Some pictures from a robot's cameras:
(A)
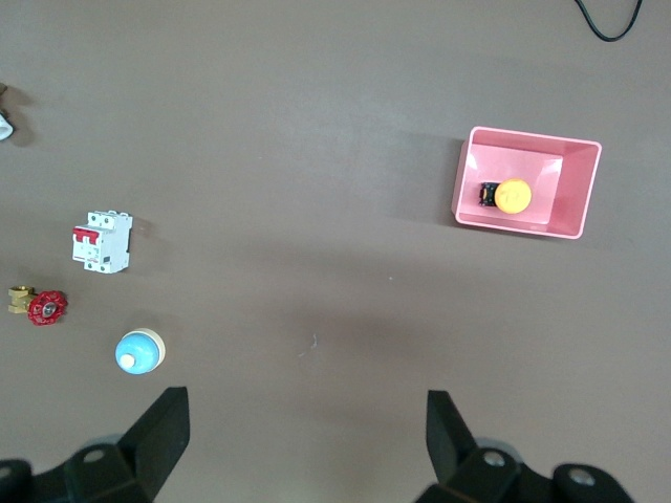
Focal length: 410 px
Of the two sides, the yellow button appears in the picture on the right.
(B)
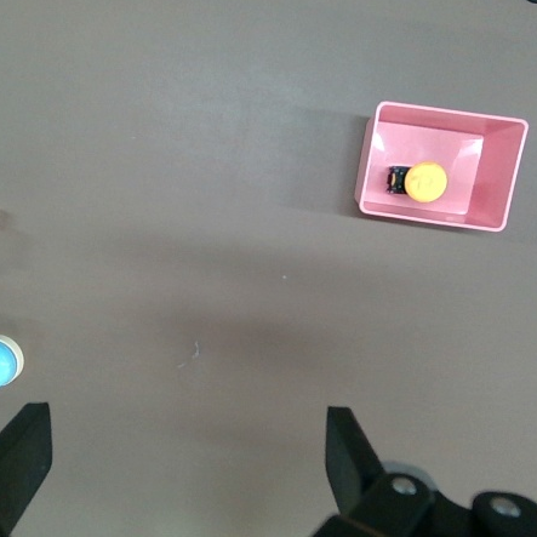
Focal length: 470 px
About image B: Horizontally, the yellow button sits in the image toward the right.
